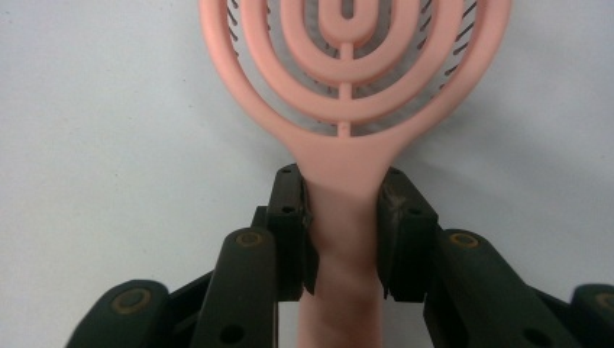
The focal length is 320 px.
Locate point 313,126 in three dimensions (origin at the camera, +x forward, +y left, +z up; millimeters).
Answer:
(101, -2, 15)

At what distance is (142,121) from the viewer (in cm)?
12.6

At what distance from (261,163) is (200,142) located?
0.026 m

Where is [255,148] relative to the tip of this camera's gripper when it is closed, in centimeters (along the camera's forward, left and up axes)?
(1.0, 2.8, 1.6)

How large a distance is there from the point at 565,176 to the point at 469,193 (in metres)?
0.033

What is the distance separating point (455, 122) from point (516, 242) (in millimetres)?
49

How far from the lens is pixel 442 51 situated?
6.6 cm

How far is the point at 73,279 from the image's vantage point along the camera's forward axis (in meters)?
0.133

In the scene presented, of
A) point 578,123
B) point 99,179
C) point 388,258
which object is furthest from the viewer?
point 99,179

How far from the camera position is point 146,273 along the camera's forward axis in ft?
0.423

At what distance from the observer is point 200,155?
0.124m

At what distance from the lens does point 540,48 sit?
11.0 centimetres

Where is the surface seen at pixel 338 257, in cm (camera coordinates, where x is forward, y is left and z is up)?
(7.7, -0.8, -2.1)

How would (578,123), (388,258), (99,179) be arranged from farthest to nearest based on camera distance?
(99,179), (578,123), (388,258)

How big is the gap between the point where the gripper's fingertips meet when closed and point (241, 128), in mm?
43

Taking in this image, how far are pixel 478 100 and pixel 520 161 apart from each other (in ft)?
0.087

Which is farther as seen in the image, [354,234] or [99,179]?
[99,179]

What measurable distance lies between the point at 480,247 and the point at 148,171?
119 millimetres

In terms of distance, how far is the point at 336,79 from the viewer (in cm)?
7.1

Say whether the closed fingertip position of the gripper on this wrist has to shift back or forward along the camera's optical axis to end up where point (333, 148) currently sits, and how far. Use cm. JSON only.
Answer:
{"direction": "back", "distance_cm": 3.7}

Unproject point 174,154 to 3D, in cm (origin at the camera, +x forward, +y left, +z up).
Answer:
(12.5, 5.3, 0.8)

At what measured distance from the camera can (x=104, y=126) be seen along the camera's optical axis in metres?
0.128

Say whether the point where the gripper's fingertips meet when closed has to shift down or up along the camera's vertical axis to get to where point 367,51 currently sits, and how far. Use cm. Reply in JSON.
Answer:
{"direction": "up", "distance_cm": 3.6}

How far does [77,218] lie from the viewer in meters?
0.131

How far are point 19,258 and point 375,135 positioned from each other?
0.159 meters

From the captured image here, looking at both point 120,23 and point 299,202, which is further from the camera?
point 120,23
